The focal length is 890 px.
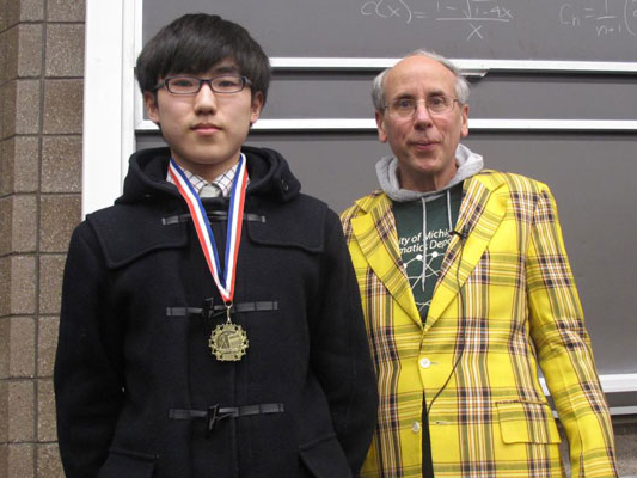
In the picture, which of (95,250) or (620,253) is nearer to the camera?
(95,250)

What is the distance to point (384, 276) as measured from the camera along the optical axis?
256cm

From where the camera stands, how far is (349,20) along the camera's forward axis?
157 inches

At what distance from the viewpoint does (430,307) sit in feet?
7.96

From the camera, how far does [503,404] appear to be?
2346mm

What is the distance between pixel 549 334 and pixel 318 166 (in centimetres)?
166

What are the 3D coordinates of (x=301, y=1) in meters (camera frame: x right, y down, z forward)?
(-0.07, -1.06, 3.97)

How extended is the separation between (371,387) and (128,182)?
79 centimetres

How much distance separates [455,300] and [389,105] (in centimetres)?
65

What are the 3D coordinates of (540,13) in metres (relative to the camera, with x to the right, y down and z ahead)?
(1.03, -1.05, 4.11)

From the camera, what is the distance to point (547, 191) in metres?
2.61

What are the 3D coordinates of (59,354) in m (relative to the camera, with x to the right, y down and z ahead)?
(-0.61, 0.27, 2.11)

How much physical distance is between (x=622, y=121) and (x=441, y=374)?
2.19 metres

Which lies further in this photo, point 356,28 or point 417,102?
point 356,28

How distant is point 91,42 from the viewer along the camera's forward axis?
377cm

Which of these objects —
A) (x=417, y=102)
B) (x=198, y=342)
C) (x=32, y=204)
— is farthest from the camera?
(x=32, y=204)

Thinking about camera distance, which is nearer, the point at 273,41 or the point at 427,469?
the point at 427,469

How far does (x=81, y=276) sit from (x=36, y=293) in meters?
1.69

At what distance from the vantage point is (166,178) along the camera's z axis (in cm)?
223

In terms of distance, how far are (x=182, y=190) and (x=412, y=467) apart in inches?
37.8

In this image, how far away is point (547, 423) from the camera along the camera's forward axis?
7.79ft

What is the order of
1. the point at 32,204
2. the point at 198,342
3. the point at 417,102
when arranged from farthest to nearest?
the point at 32,204 → the point at 417,102 → the point at 198,342

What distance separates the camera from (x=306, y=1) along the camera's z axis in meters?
3.97
